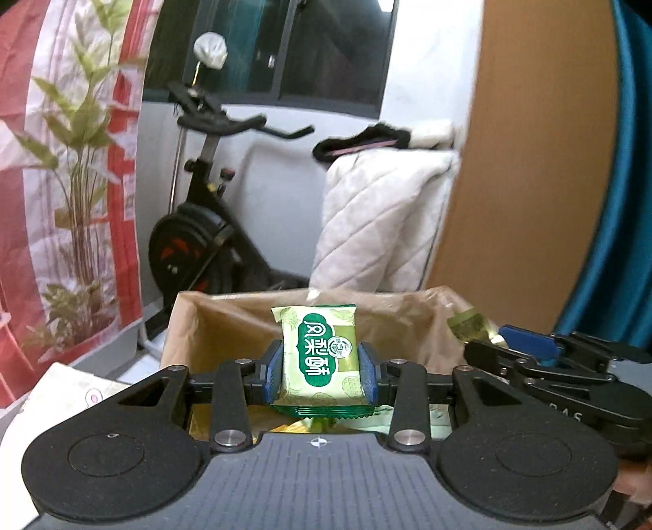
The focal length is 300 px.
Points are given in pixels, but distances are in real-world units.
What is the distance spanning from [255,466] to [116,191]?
3.158ft

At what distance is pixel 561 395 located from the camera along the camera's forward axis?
0.11m

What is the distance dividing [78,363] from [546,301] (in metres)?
1.28

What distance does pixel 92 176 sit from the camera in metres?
0.64

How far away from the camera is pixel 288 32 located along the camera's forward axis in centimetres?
109.3

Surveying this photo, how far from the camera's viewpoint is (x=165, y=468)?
0.151 feet

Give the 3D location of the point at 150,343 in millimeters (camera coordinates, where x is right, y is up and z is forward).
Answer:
(-686, -272, 1070)

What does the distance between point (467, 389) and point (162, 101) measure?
152.6 centimetres

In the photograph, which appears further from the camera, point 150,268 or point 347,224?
point 150,268

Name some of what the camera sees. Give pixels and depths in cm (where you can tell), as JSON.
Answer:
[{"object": "exercise bike", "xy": [195, 244], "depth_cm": 108.9}, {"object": "brown cardboard box", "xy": [212, 326], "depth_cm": 27.6}, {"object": "white quilted cover", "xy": [383, 228], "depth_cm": 68.7}, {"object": "potted plant", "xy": [77, 203], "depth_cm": 62.3}, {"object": "small green snack packet", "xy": [320, 359], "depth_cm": 13.7}, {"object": "teal curtain", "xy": [619, 203]}]

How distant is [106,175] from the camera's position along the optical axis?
2.269 ft

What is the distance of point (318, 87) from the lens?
1.17 meters

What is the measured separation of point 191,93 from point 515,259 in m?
1.14

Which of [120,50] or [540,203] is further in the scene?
[120,50]

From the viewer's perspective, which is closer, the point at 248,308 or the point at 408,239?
the point at 248,308

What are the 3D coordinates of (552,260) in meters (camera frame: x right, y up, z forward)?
(0.448, 0.029, 0.475)

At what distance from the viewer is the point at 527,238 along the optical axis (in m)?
0.48

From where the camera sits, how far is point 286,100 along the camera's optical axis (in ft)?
4.03
